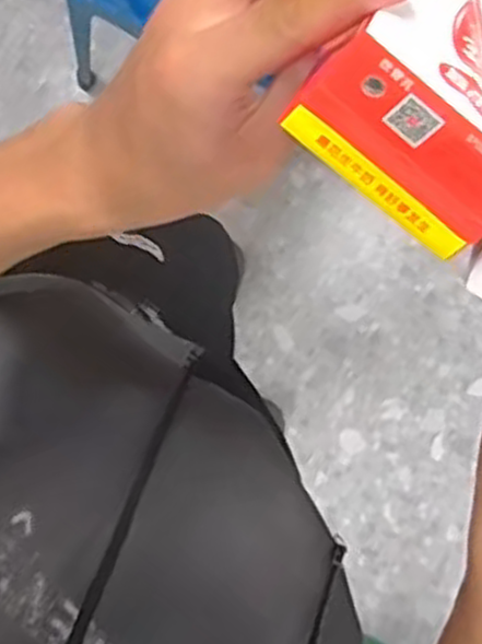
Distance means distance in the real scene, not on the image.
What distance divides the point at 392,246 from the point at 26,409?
1.21 m

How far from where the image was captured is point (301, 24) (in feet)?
0.70

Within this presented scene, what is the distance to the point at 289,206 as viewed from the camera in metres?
1.53

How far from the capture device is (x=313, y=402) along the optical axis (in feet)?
5.03

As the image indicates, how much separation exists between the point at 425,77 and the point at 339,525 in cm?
137.3

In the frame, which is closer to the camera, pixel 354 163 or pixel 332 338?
pixel 354 163

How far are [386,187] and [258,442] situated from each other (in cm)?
23.6

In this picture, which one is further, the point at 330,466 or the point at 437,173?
the point at 330,466

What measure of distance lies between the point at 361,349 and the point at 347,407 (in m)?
0.11

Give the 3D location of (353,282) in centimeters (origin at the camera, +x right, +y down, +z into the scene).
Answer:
(20.5, -7.4, 151.8)

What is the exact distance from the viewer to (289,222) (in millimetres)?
1533

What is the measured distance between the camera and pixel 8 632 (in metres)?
0.24

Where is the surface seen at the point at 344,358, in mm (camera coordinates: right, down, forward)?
(188, 60, 1535)

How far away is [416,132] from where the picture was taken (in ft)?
0.69

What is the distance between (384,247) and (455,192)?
4.274 ft

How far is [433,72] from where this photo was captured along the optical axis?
20.4 centimetres

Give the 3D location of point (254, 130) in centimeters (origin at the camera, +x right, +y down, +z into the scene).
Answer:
(0.5, -6.6, 27.9)

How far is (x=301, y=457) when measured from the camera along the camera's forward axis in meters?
1.53

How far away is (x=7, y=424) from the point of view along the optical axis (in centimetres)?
35.1

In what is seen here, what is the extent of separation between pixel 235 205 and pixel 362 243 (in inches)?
9.52
